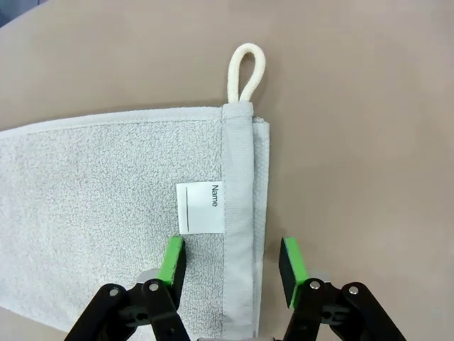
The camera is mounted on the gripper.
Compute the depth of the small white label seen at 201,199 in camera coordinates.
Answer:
14.8 centimetres.
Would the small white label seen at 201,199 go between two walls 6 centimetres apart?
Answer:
Yep.
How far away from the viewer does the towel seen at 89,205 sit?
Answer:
15.7 centimetres.
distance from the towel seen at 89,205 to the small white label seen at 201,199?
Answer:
8.0 centimetres.
